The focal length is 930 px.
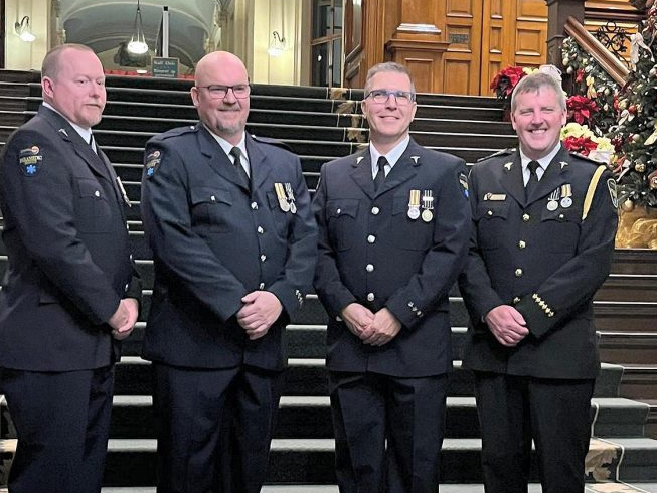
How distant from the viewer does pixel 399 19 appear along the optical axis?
8.60m

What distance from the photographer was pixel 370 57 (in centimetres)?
874

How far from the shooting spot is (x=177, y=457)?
2624 mm

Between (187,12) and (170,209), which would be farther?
(187,12)

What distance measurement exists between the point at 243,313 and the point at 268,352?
0.16 metres

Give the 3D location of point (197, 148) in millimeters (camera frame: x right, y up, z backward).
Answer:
(-384, 288, -2731)

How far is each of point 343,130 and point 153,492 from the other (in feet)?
12.1

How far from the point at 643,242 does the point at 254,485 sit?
3114 mm

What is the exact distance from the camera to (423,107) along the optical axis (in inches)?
279

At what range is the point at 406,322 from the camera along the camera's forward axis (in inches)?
106

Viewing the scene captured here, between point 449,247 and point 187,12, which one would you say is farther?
point 187,12

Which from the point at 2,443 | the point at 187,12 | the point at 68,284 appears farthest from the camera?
the point at 187,12

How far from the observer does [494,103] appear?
7.22 metres

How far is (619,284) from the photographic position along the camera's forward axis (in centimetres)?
454

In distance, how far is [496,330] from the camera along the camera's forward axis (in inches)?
107

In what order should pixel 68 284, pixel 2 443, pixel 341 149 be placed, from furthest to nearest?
pixel 341 149, pixel 2 443, pixel 68 284

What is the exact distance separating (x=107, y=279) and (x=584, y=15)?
5.17 metres

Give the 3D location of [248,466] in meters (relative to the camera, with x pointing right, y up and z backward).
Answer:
(-0.23, -0.64, -2.68)

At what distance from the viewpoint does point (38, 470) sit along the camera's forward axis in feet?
8.07

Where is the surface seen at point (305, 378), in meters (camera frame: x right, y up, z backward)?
(-0.10, -0.55, -3.83)

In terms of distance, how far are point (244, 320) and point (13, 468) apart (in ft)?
2.41

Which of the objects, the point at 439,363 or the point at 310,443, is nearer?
the point at 439,363

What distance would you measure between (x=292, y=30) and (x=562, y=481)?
38.1 ft
